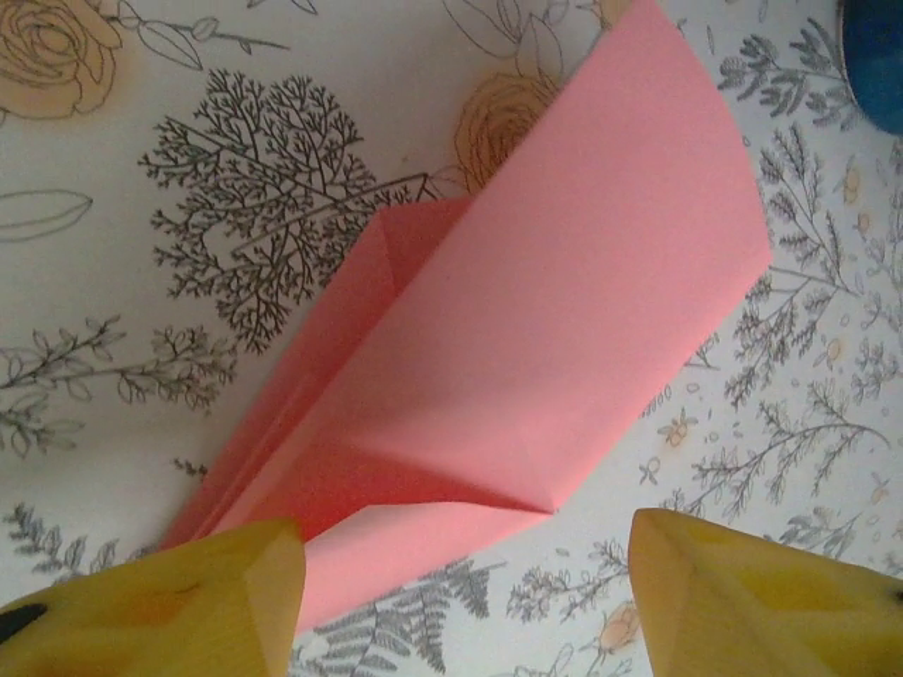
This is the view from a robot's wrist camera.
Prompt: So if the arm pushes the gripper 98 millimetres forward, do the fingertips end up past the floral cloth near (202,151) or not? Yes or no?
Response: Yes

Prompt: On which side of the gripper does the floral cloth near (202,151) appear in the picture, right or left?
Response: Left

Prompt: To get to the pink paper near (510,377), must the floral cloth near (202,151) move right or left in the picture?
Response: Right

